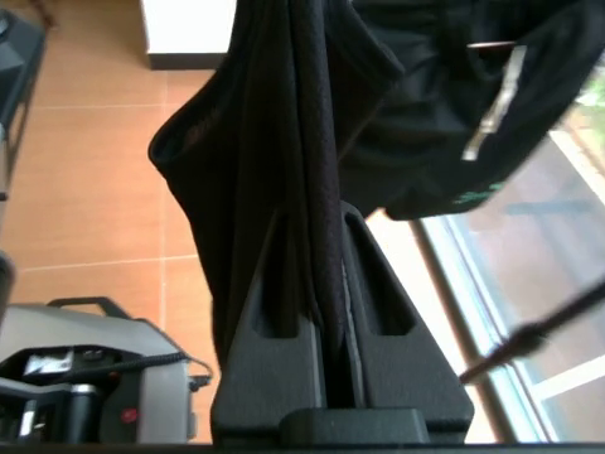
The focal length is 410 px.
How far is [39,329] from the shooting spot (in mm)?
919

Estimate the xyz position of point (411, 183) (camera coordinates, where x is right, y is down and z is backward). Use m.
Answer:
(0.183, -0.074, -0.704)

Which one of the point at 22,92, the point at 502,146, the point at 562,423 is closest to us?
the point at 22,92

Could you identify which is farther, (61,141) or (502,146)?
(61,141)

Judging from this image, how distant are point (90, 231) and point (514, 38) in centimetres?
131.1

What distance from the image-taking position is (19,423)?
0.80 m

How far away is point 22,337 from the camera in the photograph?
90.4 centimetres

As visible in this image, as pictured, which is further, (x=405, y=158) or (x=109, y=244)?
(x=109, y=244)

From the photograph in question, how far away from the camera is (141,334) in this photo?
3.115 ft

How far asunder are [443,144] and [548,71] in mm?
160

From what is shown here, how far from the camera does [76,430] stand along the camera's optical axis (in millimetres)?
841

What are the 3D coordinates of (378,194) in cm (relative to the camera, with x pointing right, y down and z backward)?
(12.6, -5.4, -69.5)

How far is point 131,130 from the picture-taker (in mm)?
1636

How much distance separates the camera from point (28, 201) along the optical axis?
1.39 m

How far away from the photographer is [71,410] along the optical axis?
855 millimetres

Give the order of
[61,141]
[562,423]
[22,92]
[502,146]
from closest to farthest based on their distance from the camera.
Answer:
[22,92], [502,146], [562,423], [61,141]

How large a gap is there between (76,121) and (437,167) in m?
1.54

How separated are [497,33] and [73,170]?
4.816 feet

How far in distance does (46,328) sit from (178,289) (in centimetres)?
40.2

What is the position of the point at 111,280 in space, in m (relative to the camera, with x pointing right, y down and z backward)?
(-0.608, 0.170, -1.253)

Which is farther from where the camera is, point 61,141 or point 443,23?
point 61,141

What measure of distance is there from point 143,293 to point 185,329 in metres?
0.19

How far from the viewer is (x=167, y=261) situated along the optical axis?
131.3 centimetres
